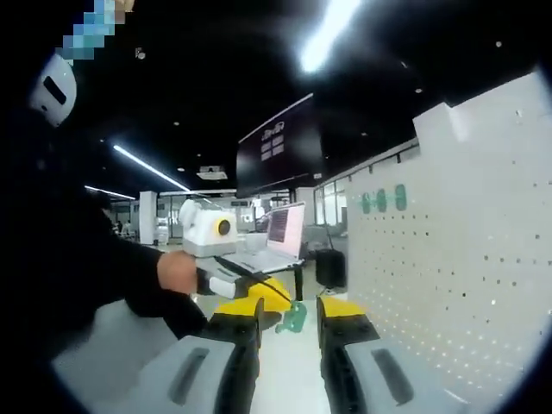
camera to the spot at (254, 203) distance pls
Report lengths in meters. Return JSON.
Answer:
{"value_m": 5.45}
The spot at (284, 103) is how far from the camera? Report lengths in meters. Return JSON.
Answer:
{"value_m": 2.28}
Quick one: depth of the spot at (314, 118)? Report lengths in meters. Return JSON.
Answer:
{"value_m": 0.59}
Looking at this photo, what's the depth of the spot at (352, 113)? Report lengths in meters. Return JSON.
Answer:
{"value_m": 2.51}
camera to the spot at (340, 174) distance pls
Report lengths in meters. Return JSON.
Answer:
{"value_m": 5.14}
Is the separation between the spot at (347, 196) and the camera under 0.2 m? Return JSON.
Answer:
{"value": false}
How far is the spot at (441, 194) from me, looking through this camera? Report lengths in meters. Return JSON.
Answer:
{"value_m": 0.18}
